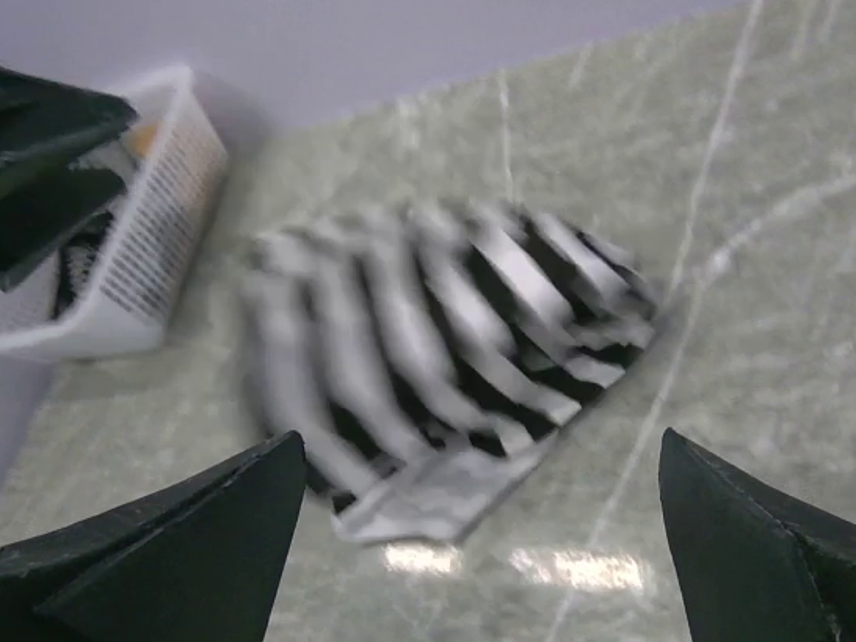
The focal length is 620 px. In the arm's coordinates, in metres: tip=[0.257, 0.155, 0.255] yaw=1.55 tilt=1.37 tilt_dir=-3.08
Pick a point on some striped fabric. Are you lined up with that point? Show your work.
Striped fabric: at (510, 338)
Spot straight below the gripper: (669, 590)
Error right in the picture: about -0.081 m
Error up in the picture: about 0.165 m
Picture right, in the arm's axes = (cos(yaw), sin(yaw)) = (cos(1.55), sin(1.55)) = (0.021, 1.000)
Picture up, in the arm's axes = (-sin(yaw), cos(yaw)) = (-1.000, 0.021)
Move = error right * picture right + error up * picture up = -0.081 * (0.021, 1.000) + 0.165 * (-1.000, 0.021) = (-0.167, -0.078) m
Goal = tip + move = (0.257, 0.155) + (-0.167, -0.078) = (0.090, 0.077) m
Length of the move = sqrt((-0.167)^2 + (-0.078)^2) = 0.184 m
Lined up (within 0.02 m)? 0.184 >= 0.02, so no
